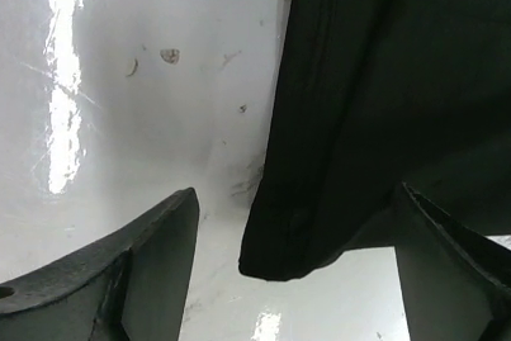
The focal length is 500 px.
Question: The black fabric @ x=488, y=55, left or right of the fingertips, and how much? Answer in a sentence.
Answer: The lateral shift required before the jaws line up with the black fabric @ x=488, y=55 is 6.6 cm to the right.

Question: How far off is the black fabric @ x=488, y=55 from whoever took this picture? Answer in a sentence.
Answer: From the viewpoint of this photo, the black fabric @ x=488, y=55 is 16.6 cm away.

